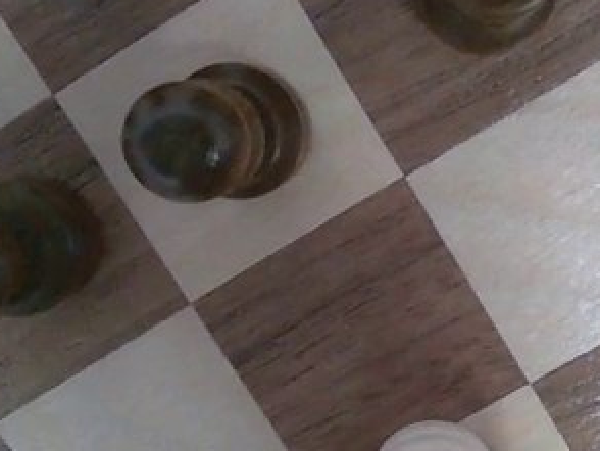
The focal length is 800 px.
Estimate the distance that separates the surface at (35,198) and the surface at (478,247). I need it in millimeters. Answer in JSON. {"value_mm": 51}
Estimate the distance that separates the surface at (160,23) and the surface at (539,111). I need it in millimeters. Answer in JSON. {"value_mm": 45}
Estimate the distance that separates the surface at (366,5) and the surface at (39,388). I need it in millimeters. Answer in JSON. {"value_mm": 62}
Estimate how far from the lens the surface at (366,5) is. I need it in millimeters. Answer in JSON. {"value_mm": 92}
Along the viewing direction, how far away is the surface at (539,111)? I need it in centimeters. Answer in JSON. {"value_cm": 9.0}
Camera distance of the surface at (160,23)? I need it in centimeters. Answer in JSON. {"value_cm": 9.6}
